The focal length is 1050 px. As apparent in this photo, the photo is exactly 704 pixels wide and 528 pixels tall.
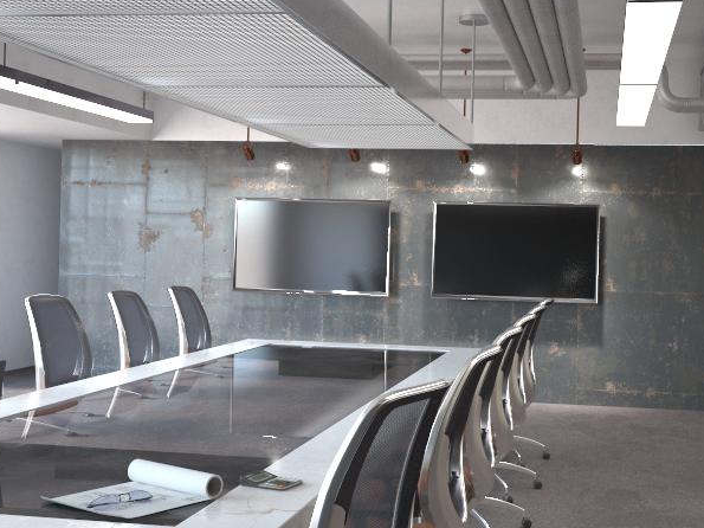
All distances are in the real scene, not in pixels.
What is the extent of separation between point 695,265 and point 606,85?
6.35 feet

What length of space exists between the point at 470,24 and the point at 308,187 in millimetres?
2956

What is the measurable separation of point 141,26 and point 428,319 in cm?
674

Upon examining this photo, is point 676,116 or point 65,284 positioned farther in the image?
point 65,284

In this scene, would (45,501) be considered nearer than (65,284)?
Yes

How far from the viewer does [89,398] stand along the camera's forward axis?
201 inches

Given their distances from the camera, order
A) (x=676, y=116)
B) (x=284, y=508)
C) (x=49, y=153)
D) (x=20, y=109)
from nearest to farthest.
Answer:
(x=284, y=508), (x=20, y=109), (x=676, y=116), (x=49, y=153)

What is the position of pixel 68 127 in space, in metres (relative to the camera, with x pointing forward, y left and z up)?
(10.09, 2.65, 1.28)

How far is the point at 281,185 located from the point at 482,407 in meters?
6.31

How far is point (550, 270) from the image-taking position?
10.0 m

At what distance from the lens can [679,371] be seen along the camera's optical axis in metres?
9.87

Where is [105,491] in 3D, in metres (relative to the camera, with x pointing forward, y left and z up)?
(3.22, 0.73, -0.68)

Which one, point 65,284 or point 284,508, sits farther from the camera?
point 65,284

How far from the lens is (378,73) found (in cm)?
488

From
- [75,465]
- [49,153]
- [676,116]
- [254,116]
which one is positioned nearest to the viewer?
[75,465]

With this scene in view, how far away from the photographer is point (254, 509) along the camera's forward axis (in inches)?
119

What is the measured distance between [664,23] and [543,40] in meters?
2.27

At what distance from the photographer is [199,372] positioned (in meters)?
6.17

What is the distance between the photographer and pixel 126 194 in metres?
11.2

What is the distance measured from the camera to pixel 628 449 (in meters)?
7.88

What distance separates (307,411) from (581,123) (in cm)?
615

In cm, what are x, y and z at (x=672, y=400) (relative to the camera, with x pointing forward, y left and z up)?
(989, -308, -132)

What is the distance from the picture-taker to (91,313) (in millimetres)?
11306
